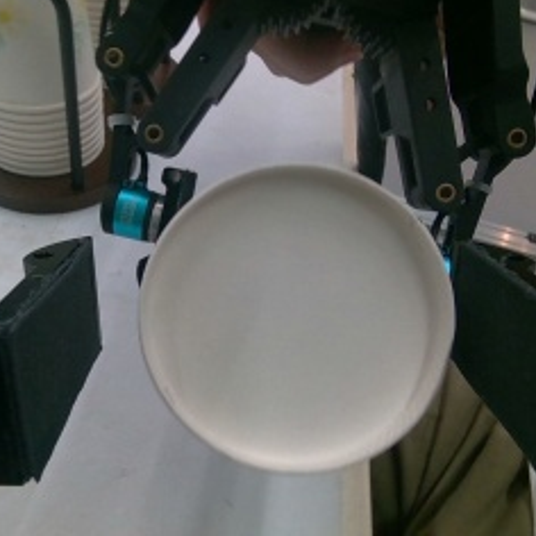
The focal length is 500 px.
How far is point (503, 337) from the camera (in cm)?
8.5
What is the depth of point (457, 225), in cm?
14.2
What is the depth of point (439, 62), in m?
0.126
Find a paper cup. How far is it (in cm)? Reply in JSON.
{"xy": [298, 305], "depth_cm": 8.9}
